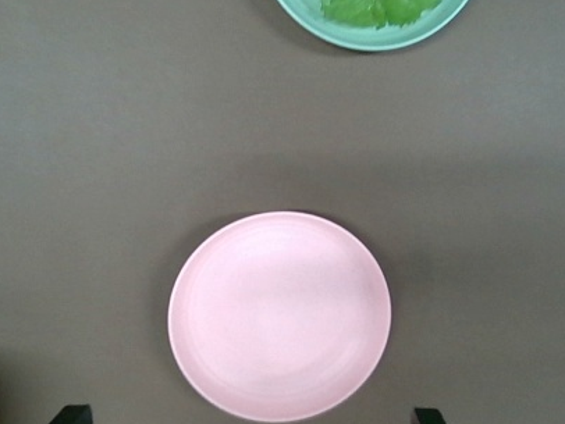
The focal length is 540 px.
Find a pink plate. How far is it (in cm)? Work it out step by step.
Pixel: (283, 310)
Opposite edges: (201, 394), (356, 239)
Apparent span = sqrt((356 - 201)^2 + (394 - 239)^2) = 219 px
Physical span: about 19.9 cm
Distance from the camera = focal length * physical span / apparent span = 540 * 19.9 / 219 = 49.1 cm
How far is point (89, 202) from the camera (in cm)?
47.2
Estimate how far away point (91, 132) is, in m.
0.461
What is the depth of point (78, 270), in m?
0.482
